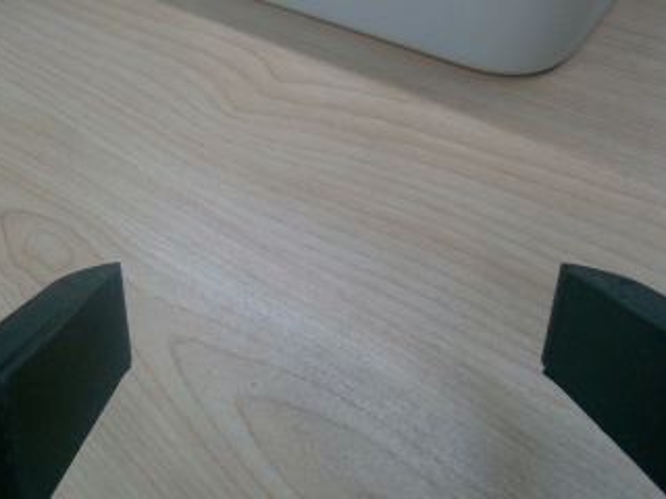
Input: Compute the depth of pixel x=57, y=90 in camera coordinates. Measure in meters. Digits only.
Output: 0.212
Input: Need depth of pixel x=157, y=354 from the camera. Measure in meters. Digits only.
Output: 0.135
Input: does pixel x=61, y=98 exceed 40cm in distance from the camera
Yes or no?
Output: no
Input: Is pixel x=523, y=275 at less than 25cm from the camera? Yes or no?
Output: yes
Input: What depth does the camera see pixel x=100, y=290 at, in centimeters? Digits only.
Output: 7.8
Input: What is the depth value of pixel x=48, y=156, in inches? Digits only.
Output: 7.3
